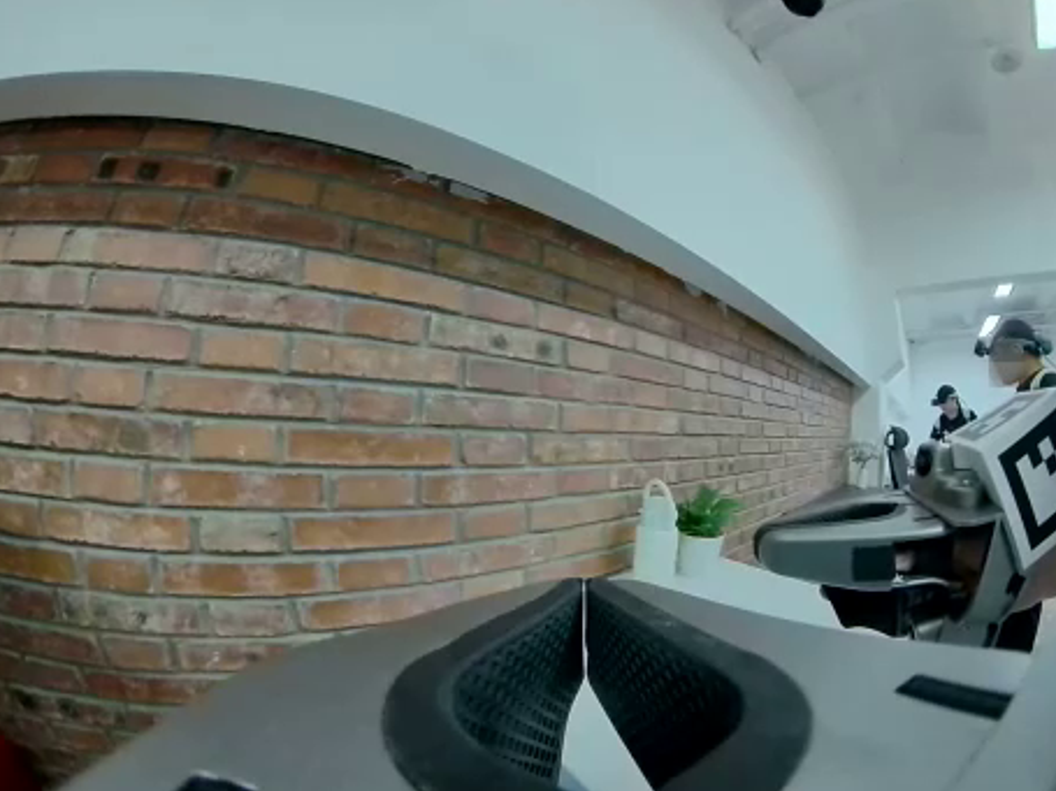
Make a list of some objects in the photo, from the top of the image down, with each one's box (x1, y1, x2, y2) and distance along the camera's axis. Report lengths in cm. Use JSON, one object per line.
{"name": "white bottle", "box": [631, 478, 680, 585], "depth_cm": 64.1}
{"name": "green potted plant", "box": [678, 487, 740, 578], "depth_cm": 72.1}

